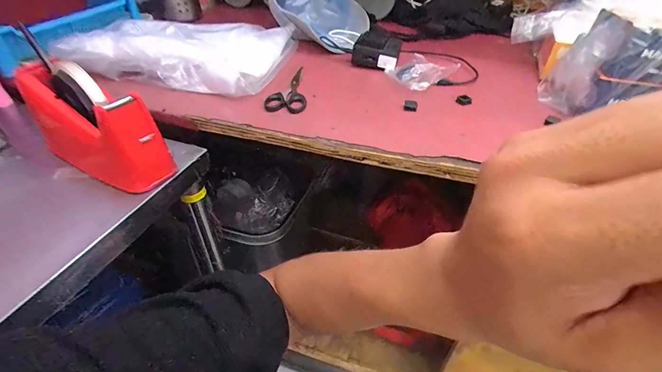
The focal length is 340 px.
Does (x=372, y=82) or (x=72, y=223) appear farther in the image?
(x=372, y=82)

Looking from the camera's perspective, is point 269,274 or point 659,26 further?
point 659,26

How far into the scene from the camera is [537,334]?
0.105 m

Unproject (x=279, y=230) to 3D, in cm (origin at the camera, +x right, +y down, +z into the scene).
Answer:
(-9.4, 8.1, 62.5)

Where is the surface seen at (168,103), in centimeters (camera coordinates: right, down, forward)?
(-26.7, -13.6, 56.0)

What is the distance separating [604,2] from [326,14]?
1.574 ft

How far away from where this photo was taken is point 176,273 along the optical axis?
0.420 meters

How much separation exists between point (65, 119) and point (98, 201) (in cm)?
9.4

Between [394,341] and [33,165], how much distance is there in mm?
773

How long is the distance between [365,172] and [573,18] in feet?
1.343

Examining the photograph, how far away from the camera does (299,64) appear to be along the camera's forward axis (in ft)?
1.928

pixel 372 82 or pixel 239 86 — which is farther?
pixel 372 82

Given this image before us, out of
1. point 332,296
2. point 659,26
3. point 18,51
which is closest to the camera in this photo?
point 332,296

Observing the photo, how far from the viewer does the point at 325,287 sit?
0.277m

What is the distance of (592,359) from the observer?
98mm

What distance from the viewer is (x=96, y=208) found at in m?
0.367

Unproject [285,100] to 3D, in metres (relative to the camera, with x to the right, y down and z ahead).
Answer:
(-0.066, -0.125, 0.497)

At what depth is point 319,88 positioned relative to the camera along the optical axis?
53.9 centimetres

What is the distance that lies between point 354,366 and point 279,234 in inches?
16.32

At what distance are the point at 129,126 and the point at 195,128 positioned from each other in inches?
5.11

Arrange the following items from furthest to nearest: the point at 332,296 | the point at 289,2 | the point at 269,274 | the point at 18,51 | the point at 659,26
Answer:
the point at 289,2 → the point at 18,51 → the point at 659,26 → the point at 269,274 → the point at 332,296

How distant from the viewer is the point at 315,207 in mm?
648

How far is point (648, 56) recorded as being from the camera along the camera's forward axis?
390mm
